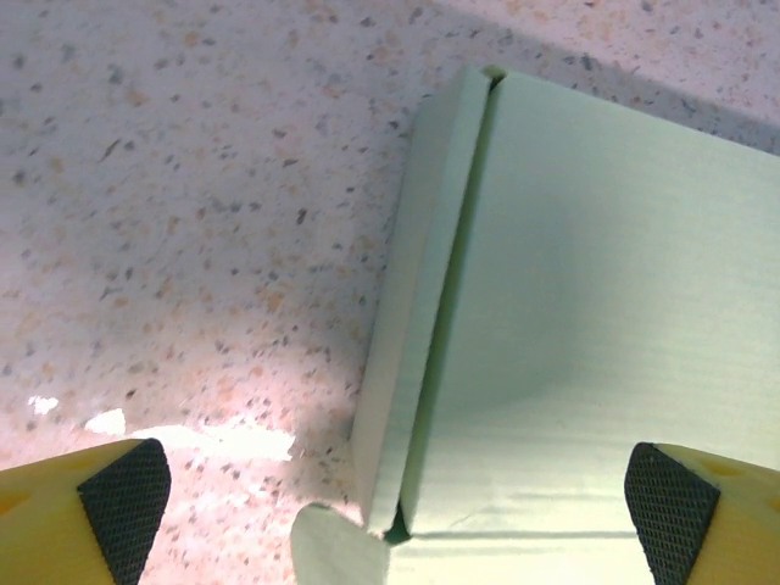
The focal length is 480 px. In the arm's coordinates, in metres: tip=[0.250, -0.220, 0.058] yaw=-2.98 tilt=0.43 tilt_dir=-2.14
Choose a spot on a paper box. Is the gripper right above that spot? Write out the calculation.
Paper box: at (580, 299)
Where the gripper would land: (380, 438)
Gap right in the image ≈ 0.046 m
Gap up in the image ≈ 0.030 m
Image right, in the arm's axes = (cos(yaw), sin(yaw)) = (cos(-2.98), sin(-2.98)) = (-0.987, -0.161)
Image up, in the arm's axes = (-sin(yaw), cos(yaw)) = (0.161, -0.987)
Move = gap right × image right + gap up × image up = 0.046 × (-0.987, -0.161) + 0.030 × (0.161, -0.987) = (-0.041, -0.037) m
Target = tip + move = (0.250, -0.220) + (-0.041, -0.037) = (0.209, -0.257) m
Distance to move = √((-0.041)² + (-0.037)²) = 0.055 m
Lined up (within 0.02 m)? 0.055 ≥ 0.02, so no
